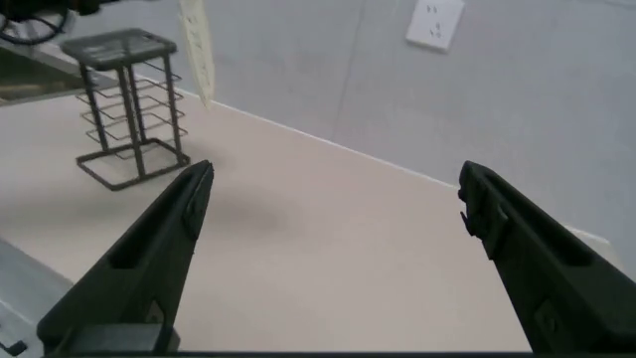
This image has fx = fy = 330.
* **shallower of the spot at pixel column 589, row 35 and the spot at pixel column 57, row 197:** the spot at pixel column 57, row 197
* **the spot at pixel column 141, row 175 range from camera:** 521 millimeters
* **camera-to-spot at pixel column 275, row 94 distance:** 827 millimeters
* **camera range to the spot at pixel column 212, row 236:** 448 millimeters
* **the spot at pixel column 308, row 183 observed depth:** 583 millimeters
* **range to the spot at pixel column 159, row 172:** 540 millimeters
